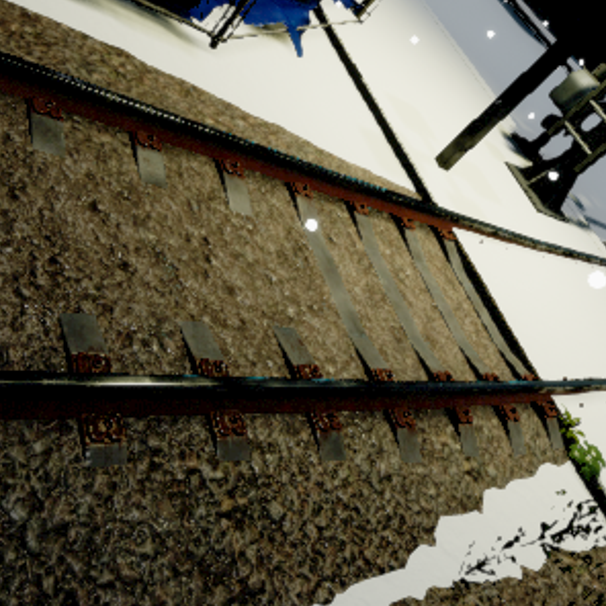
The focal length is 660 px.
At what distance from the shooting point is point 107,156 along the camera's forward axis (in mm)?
4172

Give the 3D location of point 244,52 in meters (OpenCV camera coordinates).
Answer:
(-0.61, -2.66, 6.74)

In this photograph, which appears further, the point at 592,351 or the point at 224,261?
the point at 592,351

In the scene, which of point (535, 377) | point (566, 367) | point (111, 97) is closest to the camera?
point (111, 97)

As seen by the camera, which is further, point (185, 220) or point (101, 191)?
point (185, 220)

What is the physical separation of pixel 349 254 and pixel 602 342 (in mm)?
4322

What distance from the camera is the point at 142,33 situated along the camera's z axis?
18.4 feet

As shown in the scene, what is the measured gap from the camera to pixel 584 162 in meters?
9.23

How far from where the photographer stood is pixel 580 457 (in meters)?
5.67

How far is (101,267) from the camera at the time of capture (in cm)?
362

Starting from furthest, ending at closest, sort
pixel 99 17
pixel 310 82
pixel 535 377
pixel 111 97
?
1. pixel 310 82
2. pixel 535 377
3. pixel 99 17
4. pixel 111 97

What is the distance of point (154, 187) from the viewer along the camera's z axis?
4.31m

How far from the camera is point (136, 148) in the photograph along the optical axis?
14.3 ft

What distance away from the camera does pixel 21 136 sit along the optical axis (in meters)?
3.79

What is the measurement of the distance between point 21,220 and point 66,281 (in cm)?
41

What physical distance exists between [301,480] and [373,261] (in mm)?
2502

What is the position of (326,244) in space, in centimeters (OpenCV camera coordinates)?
(20, -50, 534)

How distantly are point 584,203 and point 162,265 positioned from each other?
11.9 meters

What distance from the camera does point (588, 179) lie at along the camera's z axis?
1550 cm

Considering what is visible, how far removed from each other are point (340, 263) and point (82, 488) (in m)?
2.96

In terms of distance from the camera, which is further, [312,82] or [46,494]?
[312,82]

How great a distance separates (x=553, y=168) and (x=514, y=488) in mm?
6332

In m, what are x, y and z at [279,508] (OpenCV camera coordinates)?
(-0.11, 1.03, 3.48)
